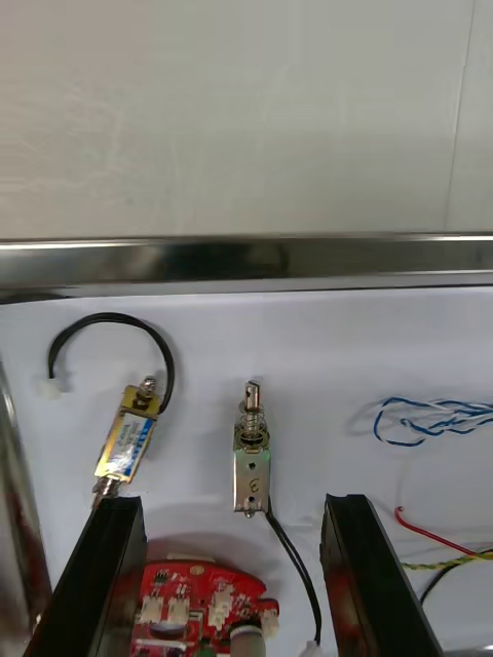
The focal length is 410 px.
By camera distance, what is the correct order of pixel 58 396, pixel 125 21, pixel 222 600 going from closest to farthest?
pixel 125 21 → pixel 58 396 → pixel 222 600

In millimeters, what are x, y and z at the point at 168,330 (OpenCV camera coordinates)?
(-24, 4, 141)

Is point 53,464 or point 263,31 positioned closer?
point 263,31

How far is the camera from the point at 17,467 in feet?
0.486

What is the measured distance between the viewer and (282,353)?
0.150 metres

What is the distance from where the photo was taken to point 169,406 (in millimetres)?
151

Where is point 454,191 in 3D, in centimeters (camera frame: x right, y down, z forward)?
(7.7, -4.5, 14.1)

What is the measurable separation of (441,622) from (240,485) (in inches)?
6.29

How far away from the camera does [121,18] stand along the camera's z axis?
0.368ft

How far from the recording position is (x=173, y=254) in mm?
106

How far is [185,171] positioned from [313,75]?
4.9 centimetres

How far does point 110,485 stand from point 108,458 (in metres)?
0.016

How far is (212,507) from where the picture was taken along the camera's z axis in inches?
6.68

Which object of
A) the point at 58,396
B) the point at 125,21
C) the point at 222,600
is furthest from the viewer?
the point at 222,600

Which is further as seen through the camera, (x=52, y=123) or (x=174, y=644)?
(x=174, y=644)

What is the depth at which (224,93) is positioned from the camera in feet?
0.399

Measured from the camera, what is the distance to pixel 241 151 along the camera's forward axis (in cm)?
12.7

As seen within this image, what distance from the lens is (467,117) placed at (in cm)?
13.3

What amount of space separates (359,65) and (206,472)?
0.155 m

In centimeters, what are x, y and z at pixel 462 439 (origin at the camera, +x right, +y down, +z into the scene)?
(9.9, 5.3, 17.5)

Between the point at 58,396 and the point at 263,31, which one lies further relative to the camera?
the point at 58,396

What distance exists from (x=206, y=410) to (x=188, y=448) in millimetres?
18

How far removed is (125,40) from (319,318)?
0.106 m
